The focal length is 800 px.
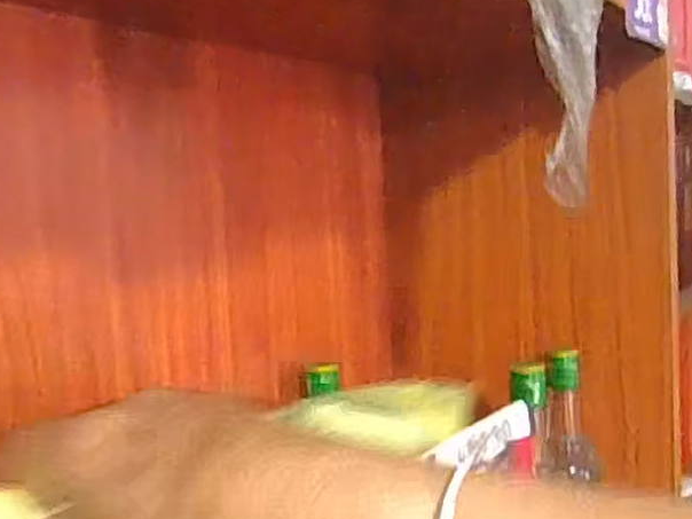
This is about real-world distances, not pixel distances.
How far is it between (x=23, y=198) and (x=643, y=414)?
51.6 centimetres

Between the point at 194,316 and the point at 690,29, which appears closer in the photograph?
the point at 194,316

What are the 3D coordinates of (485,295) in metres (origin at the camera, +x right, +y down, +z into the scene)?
(0.135, 0.034, 0.767)

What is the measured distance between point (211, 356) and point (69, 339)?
0.407ft

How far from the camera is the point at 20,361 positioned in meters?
0.508

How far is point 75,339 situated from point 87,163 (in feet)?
0.377

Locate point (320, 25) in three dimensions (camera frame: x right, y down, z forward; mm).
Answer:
(-21, -208, 725)

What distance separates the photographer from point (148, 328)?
587 millimetres

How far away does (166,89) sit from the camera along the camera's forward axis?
60.0cm

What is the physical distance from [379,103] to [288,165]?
0.153 metres

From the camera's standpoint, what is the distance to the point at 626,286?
27.12 inches

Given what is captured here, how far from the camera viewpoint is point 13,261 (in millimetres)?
507

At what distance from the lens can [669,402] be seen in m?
0.675

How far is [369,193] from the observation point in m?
0.804

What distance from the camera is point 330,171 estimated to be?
755mm

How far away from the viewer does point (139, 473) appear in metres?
0.231

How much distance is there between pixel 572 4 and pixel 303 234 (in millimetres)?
374

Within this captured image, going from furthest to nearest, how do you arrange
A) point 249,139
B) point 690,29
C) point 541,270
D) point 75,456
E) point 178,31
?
1. point 690,29
2. point 541,270
3. point 249,139
4. point 178,31
5. point 75,456

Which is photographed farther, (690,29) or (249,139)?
(690,29)

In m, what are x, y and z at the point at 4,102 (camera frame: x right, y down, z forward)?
(-0.198, -0.092, 0.498)

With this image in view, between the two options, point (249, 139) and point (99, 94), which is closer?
point (99, 94)

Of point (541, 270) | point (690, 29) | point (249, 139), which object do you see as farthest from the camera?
point (690, 29)

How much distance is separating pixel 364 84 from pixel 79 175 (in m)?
0.333
